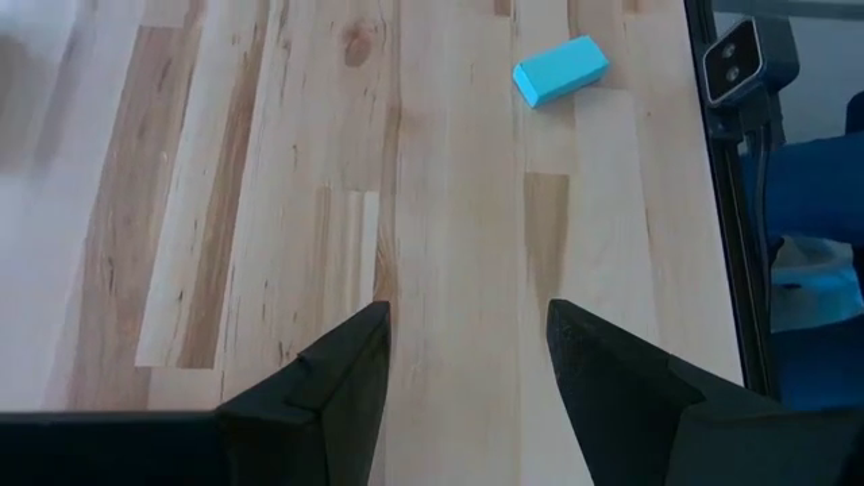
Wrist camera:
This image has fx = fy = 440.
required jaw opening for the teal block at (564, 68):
3.2 centimetres
